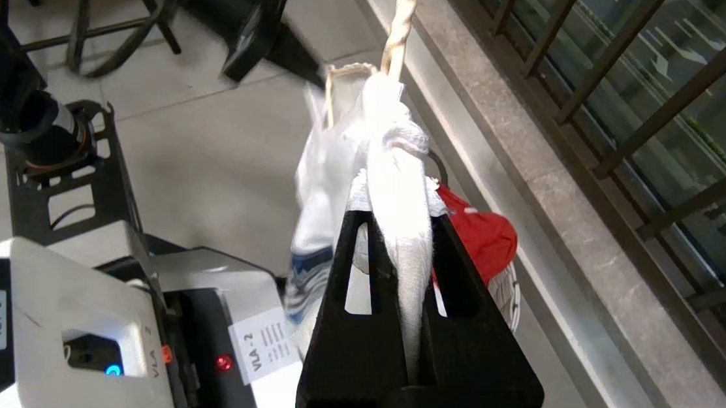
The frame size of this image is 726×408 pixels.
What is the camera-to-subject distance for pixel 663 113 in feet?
2.06

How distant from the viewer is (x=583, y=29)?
2.454ft

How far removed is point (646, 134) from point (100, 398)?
79.2cm

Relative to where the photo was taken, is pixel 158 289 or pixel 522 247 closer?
pixel 158 289

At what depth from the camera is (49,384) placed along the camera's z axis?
0.989 feet

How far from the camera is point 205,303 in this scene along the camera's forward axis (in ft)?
2.44

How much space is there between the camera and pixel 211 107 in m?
1.25

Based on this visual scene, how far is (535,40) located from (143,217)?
1019 mm

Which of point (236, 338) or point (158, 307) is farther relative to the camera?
point (236, 338)

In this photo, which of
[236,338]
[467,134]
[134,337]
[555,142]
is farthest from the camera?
[467,134]

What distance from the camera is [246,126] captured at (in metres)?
1.22

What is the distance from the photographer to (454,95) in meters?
1.03

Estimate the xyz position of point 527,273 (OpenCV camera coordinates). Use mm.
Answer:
(378, 160, 977)

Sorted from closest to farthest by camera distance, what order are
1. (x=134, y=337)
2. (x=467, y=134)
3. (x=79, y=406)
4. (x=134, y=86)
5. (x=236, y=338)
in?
(x=79, y=406), (x=134, y=337), (x=236, y=338), (x=467, y=134), (x=134, y=86)

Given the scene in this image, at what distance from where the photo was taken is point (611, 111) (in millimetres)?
764

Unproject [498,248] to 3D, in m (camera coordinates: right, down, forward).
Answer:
(0.213, 0.070, 0.670)

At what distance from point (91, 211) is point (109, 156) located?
0.08 meters

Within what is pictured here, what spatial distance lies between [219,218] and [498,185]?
0.70 m

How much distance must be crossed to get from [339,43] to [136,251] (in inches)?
40.30

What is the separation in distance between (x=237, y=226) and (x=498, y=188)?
0.65m

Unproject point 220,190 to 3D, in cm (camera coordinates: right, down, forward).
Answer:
(-38.3, -3.5, 112.5)

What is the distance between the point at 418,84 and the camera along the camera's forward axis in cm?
121.6

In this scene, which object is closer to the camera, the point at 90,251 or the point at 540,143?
the point at 90,251
